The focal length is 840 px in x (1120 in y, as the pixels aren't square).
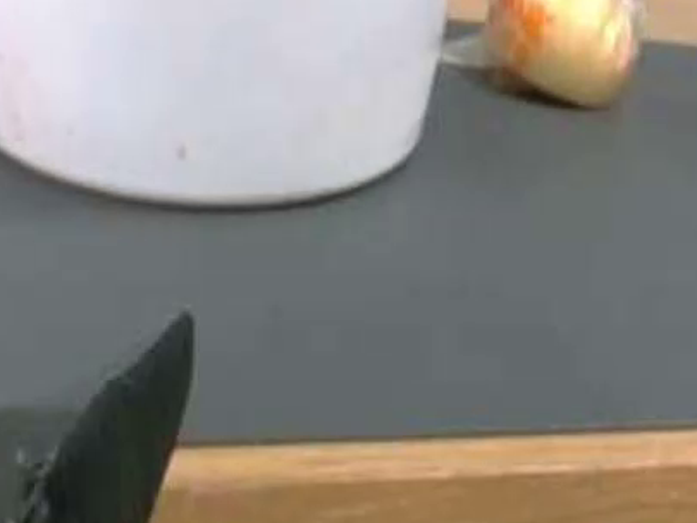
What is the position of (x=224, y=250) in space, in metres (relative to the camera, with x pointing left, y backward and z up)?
(0.043, -0.307, 0.002)

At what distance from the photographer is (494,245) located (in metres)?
0.328

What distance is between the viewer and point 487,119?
0.442m

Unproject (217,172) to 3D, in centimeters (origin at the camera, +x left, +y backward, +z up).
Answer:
(4.7, -31.9, 2.4)

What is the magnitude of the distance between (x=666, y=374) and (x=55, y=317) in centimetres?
19.3

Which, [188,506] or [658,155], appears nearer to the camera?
[188,506]

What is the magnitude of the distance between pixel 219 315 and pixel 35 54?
0.318 feet

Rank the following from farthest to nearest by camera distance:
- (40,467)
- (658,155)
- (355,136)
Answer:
(658,155) > (355,136) > (40,467)

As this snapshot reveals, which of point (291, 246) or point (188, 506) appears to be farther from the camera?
point (291, 246)

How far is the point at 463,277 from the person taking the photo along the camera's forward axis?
0.306 m

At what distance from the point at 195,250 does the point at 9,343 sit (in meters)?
0.071

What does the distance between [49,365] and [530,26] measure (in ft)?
0.989

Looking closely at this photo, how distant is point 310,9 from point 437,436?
12.8 cm

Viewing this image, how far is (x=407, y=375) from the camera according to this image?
0.836 ft

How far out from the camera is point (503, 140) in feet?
1.368

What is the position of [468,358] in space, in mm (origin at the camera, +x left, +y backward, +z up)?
(-39, -264, -23)

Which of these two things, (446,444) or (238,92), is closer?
(446,444)

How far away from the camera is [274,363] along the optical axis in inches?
10.03

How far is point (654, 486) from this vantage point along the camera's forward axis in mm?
233

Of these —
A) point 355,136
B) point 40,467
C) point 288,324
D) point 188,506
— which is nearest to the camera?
point 40,467

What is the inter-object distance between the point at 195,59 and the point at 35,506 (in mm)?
222

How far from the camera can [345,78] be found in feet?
1.050

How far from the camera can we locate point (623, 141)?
435 millimetres
